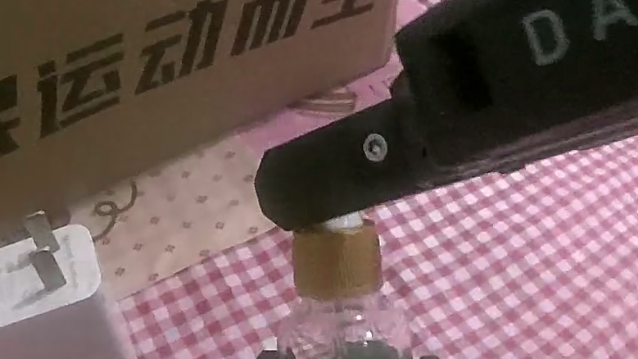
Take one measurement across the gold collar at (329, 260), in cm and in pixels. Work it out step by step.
Physical size ≈ 1.8 cm
Edges: (293, 267), (380, 252)
Size in pixels = √((380 − 293)² + (267 − 252)²) = 88 px
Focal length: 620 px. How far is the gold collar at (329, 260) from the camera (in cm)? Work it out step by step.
Depth = focal length × physical size / size in pixels = 620 × 1.8 / 88 = 12.7 cm
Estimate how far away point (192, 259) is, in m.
0.207
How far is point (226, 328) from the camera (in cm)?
19.1
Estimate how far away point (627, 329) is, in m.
0.198
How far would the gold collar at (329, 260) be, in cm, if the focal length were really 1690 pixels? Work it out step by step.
Depth = focal length × physical size / size in pixels = 1690 × 1.8 / 88 = 34.6 cm
